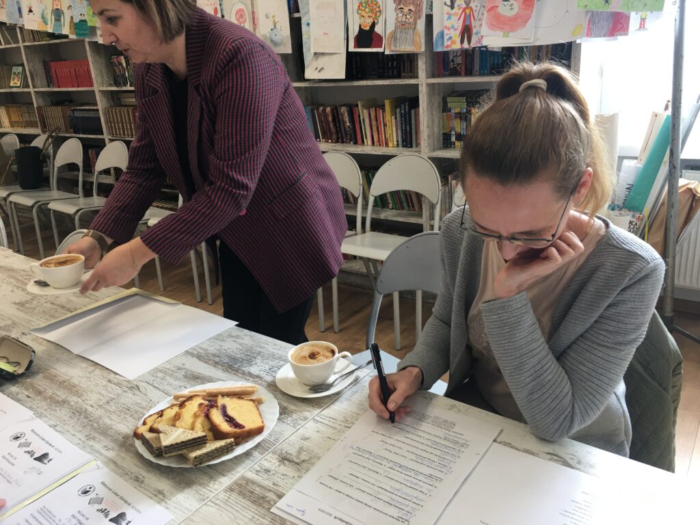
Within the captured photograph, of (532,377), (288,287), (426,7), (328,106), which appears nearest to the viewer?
(532,377)

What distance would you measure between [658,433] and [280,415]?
0.65 metres

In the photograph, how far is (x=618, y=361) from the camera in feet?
2.65

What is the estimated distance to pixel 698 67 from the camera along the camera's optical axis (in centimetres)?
231

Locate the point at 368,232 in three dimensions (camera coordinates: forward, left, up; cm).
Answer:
(277, -9, 16)

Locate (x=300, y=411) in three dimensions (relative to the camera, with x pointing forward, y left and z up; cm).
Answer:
(88, 8, -24)

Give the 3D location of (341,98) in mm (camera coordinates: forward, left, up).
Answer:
(3133, 50, 959)

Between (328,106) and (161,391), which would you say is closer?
(161,391)

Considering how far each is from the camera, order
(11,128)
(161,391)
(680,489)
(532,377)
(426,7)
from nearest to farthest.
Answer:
1. (680,489)
2. (532,377)
3. (161,391)
4. (426,7)
5. (11,128)

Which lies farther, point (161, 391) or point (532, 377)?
point (161, 391)

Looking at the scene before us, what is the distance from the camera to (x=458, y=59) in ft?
8.23

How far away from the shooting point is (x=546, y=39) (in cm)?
204

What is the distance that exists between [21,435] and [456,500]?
2.23 feet

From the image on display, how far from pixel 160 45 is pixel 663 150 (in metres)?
1.88

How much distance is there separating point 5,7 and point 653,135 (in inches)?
171

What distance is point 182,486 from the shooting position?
28.7 inches

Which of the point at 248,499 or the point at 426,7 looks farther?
the point at 426,7

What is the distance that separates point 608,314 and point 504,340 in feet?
0.54

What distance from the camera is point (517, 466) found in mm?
723

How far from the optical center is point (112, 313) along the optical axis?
125 centimetres

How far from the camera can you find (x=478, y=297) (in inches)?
39.9

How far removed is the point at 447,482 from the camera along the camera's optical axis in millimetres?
705

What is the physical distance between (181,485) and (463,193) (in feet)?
1.96
